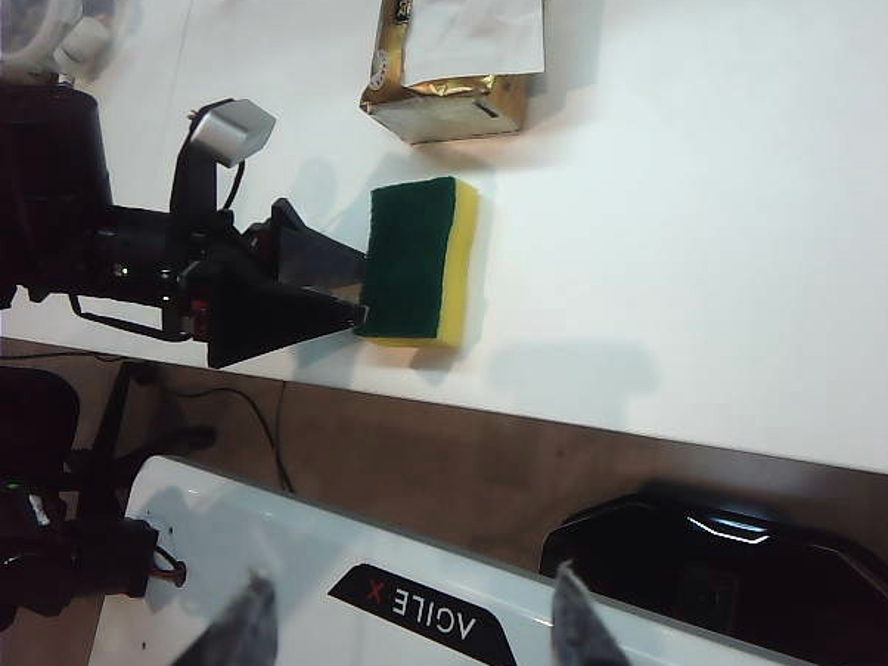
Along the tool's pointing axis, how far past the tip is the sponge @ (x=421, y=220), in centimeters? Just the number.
33.0

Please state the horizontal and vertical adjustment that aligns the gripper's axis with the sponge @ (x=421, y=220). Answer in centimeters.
left by 3.6, down by 8.7

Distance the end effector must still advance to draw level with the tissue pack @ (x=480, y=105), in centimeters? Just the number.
34.4

